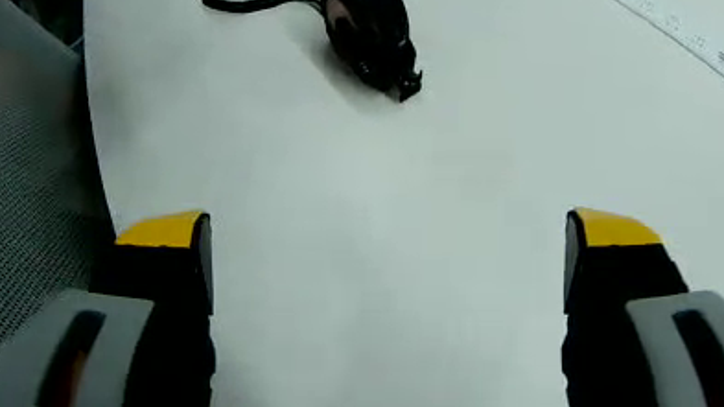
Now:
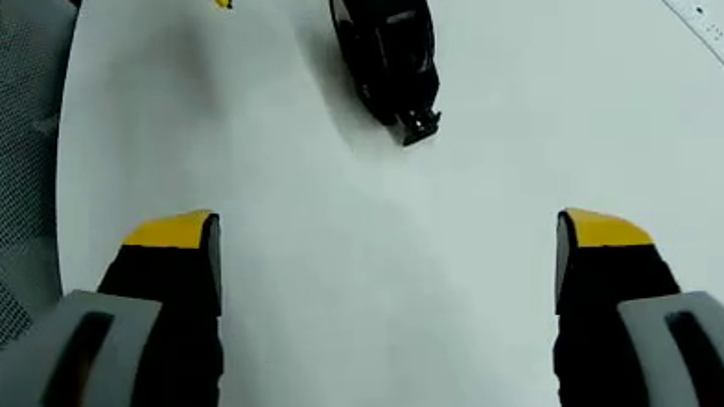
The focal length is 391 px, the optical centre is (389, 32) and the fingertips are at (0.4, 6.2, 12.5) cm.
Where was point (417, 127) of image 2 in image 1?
[406, 86]
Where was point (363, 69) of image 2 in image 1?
[359, 52]
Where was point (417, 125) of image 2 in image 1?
[406, 85]
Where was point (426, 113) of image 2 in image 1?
[411, 75]
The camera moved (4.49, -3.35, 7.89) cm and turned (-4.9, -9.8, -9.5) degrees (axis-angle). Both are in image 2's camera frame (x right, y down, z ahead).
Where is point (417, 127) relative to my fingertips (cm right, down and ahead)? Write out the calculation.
Same point in image 1: (406, 86)
Lens distortion: small
Corrected for the turn = (406, 86) rotated by (4.9, 9.8, 9.5) degrees = (467, 61)
Parallax in y = 61 - 127 = -66 px
Pixels from centre = 61 - 32 = 29 px
Depth = (focal length * move down - pixels from centre * move ahead) / parallax = (391 * (-3.35) - 29 * 7.89) / (-66) = (-1309.85 - 228.81) / (-66) = -1538.66 / (-66) = 23.3 cm
Right of the camera = (x - centre x) * depth / focal length = (417 - 389) * 23.3 / 391 = 1.7 cm
Down from the camera = (y - centre y) * depth / focal length = (127 - 32) * 23.3 / 391 = 5.7 cm
Offset = (right, down, depth) - fingertips = (1.7, 5.7, 23.3) - (0.4, 6.2, 12.5) = (1.3, -0.5, 10.8) cm
Would the fingertips close on that exact spot? no
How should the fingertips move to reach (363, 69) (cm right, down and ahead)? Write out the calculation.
Same point in image 1: (359, 52)
Lens distortion: small
Corrected for the turn = (359, 52) rotated by (4.9, 9.8, 9.5) degrees = (426, 19)
Parallax in x = 426 - 363 = 63 px
Pixels from centre = 426 - 389 = 37 px
Depth = (focal length * move right - pixels from centre * move ahead) / parallax = (391 * 4.49 - 37 * 7.89) / 63 = (1755.59 - 291.93) / 63 = 1463.66 / 63 = 23.2 cm
Right of the camera = (x - centre x) * depth / focal length = (363 - 389) * 23.2 / 391 = -1.5 cm
Down from the camera = (y - centre y) * depth / focal length = (69 - 32) * 23.2 / 391 = 2.2 cm
Offset = (right, down, depth) - fingertips = (-1.5, 2.2, 23.2) - (0.4, 6.2, 12.5) = (-1.9, -4.0, 10.7) cm
Would the fingertips close on that exact spot? no
